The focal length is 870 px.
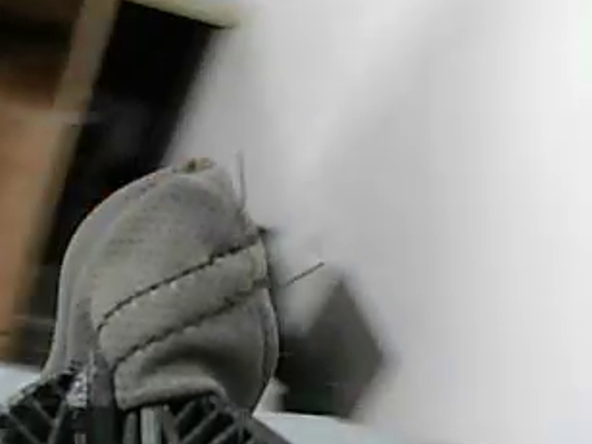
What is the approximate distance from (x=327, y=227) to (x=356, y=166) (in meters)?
0.111

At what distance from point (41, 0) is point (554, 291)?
2.555 feet

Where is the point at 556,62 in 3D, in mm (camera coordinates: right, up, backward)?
(273, 170, -993)

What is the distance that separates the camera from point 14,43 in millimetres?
1210

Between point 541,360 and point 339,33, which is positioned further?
point 339,33

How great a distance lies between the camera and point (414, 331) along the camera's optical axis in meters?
1.161

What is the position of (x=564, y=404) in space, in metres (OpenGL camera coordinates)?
(0.270, -0.187, -0.955)

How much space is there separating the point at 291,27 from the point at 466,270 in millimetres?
562

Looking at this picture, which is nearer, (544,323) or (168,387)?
(168,387)

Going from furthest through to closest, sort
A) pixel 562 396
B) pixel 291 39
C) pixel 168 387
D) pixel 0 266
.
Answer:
1. pixel 291 39
2. pixel 0 266
3. pixel 562 396
4. pixel 168 387

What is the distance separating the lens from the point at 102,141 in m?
1.641

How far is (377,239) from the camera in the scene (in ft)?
4.061

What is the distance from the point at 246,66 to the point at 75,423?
4.875ft

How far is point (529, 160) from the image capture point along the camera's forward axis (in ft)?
3.327

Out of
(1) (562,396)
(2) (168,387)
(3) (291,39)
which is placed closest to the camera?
(2) (168,387)

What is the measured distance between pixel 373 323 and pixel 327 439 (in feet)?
1.939

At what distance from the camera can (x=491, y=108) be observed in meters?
1.069

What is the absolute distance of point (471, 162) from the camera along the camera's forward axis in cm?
109.3

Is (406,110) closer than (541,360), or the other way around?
(541,360)

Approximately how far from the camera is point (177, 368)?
0.122m

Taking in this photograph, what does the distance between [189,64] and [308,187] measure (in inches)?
15.62

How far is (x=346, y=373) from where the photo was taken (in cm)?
127.3

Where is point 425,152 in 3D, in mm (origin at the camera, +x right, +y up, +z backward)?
(164, 89, -1164)
